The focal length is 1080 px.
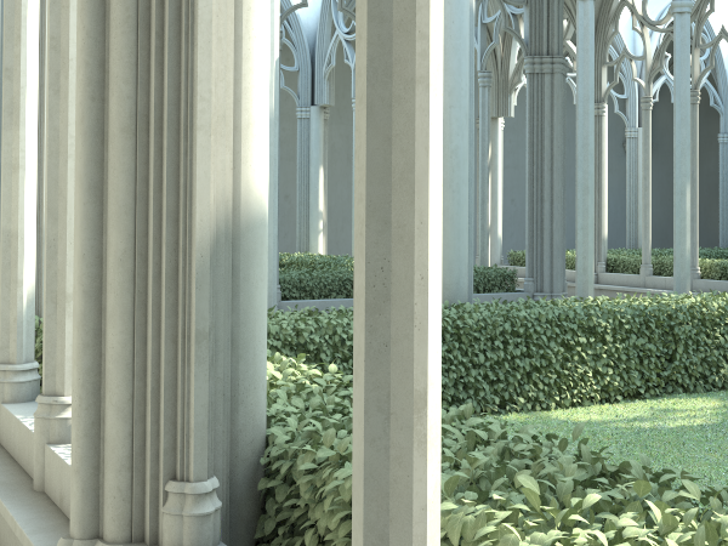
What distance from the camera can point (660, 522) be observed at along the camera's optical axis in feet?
8.29

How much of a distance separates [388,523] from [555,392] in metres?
6.93

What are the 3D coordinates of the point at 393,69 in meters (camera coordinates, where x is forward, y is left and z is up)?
(2.25, -0.06, 0.43)

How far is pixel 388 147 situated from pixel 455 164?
713cm

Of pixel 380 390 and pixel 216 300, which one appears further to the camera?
pixel 216 300

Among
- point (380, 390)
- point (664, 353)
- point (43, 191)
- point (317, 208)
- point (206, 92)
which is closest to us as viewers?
point (380, 390)

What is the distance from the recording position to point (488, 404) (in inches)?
339

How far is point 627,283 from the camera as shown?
68.8 ft

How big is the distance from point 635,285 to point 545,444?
1779cm

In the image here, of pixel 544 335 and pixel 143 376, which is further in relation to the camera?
pixel 544 335

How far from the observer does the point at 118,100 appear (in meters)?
3.58

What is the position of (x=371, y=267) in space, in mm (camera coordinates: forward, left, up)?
(2273, -18, 12)

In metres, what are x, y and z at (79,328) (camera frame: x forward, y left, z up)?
(3.66, 0.94, -0.18)

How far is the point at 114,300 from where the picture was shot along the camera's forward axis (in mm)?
3616

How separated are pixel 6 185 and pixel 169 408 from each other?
328cm

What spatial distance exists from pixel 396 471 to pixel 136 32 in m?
1.94

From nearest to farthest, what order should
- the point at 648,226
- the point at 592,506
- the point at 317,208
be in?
the point at 592,506, the point at 648,226, the point at 317,208

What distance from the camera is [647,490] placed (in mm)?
2812

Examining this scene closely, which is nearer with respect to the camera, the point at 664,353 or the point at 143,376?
the point at 143,376

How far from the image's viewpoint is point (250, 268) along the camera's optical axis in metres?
3.81

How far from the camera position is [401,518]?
89.9 inches

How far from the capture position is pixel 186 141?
3512 mm

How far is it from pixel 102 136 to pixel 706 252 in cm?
2548
